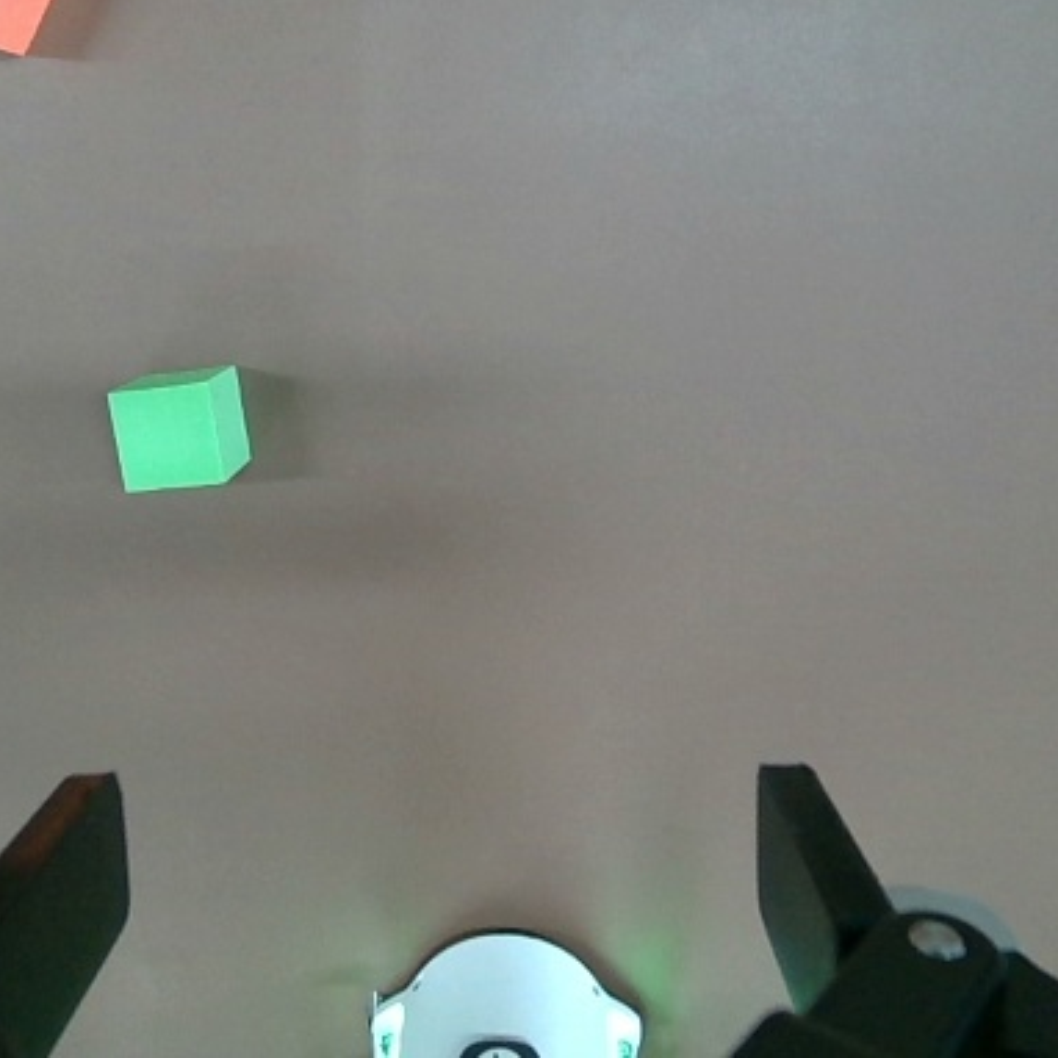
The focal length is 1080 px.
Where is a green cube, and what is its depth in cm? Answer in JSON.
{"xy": [178, 419], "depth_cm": 61.7}
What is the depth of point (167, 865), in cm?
74.4
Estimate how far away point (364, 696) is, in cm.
71.4
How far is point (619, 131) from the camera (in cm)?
63.7
